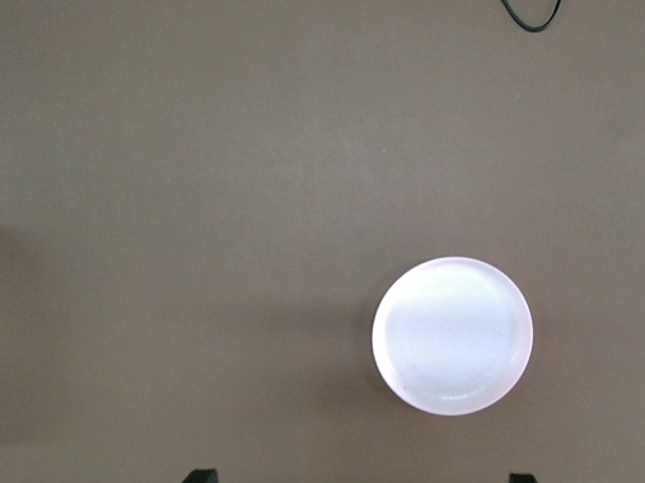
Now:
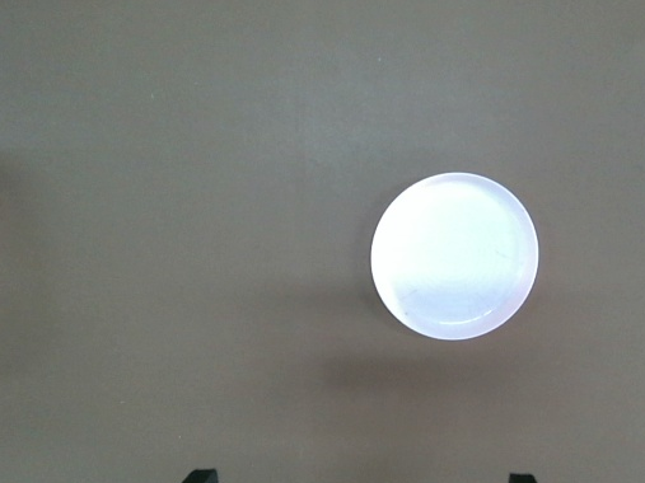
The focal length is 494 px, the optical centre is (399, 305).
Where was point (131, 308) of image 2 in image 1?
[137, 379]
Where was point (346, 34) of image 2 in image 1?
[353, 128]
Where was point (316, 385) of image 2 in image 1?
[315, 457]
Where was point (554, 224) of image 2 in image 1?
[547, 304]
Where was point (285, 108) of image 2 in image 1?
[294, 194]
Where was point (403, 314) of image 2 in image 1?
[402, 389]
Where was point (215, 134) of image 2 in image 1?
[226, 216]
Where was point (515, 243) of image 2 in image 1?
[511, 322]
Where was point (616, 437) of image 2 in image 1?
out of view
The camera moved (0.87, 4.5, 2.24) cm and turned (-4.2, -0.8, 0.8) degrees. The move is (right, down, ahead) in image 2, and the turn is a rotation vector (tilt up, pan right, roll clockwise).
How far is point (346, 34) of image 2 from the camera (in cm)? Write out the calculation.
In image 1: (353, 128)
Lens distortion: small
Without the rotation = (353, 128) rotated by (4.2, 0.8, -0.8) degrees = (356, 87)
Parallax in y = 87 - 34 = 53 px
Pixels from centre = 87 - 305 = -218 px
Depth = (focal length * move down - pixels from centre * move ahead) / parallax = (494 * 4.5 - (-218) * 2.24) / 53 = (2223 - (-488.32)) / 53 = 2711.32 / 53 = 51.2 cm
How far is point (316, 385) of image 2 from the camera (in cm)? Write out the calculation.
In image 1: (315, 457)
Lens distortion: small
Without the rotation = (315, 457) rotated by (4.2, 0.8, -0.8) degrees = (325, 419)
Parallax in y = 419 - 385 = 34 px
Pixels from centre = 419 - 305 = 114 px
Depth = (focal length * move down - pixels from centre * move ahead) / parallax = (494 * 4.5 - 114 * 2.24) / 34 = (2223 - 255.36) / 34 = 1967.64 / 34 = 57.9 cm
